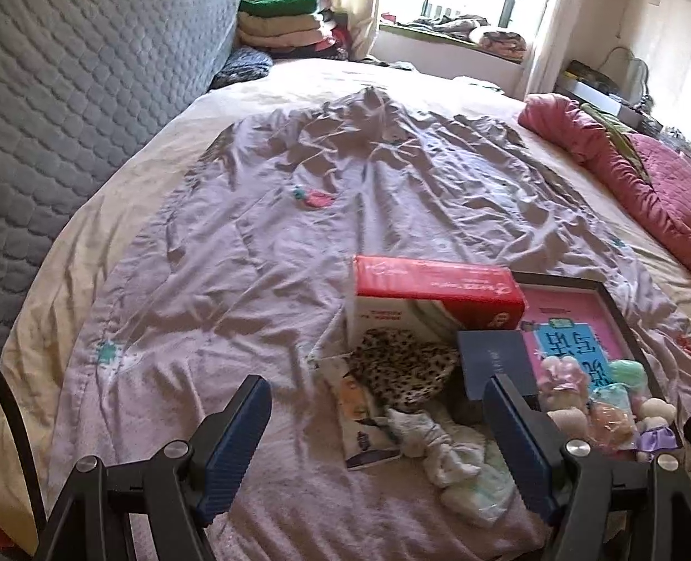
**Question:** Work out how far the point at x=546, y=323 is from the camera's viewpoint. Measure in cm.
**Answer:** 39.9 centimeters

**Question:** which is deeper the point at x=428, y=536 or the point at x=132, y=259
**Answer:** the point at x=132, y=259

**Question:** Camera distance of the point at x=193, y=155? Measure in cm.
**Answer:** 62.4 centimeters

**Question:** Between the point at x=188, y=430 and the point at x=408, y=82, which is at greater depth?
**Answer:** the point at x=408, y=82

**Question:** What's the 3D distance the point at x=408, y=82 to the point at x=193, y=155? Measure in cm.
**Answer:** 111.4 centimeters

